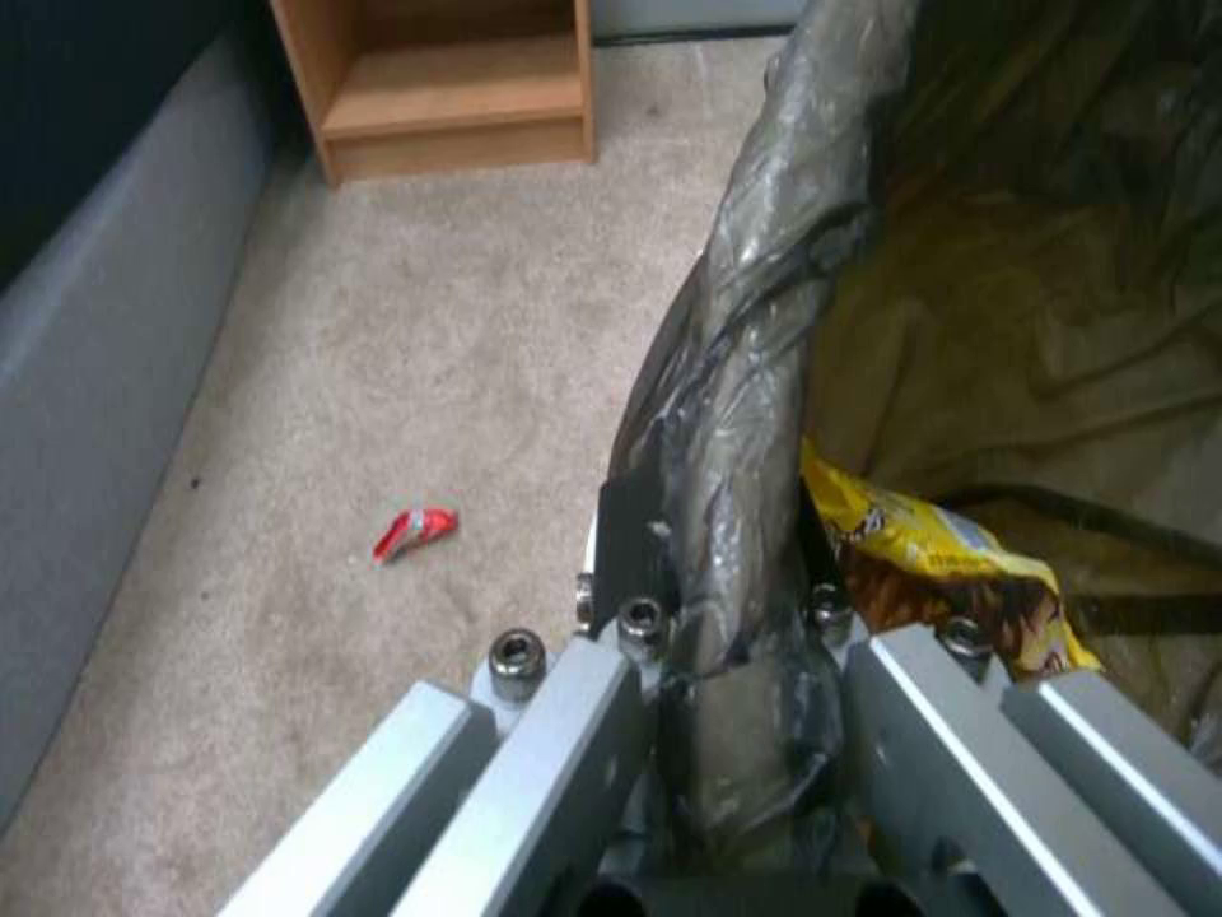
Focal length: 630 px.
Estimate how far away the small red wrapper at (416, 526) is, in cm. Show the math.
Real span ~ 7.3 cm
Opposite edges: (375, 545), (452, 510)
Span in the image = sqrt((452 - 375)**2 + (545 - 510)**2) = 85 px
Depth = focal length * real span / span in the image = 630 * 7.3 / 85 = 54.1 cm
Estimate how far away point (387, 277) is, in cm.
79.4
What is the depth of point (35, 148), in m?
0.490
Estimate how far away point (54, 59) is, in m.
0.508
